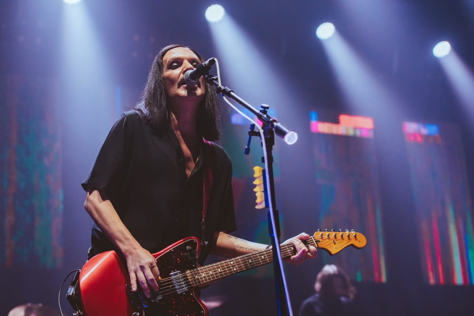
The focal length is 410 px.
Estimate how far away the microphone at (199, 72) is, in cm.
235.9
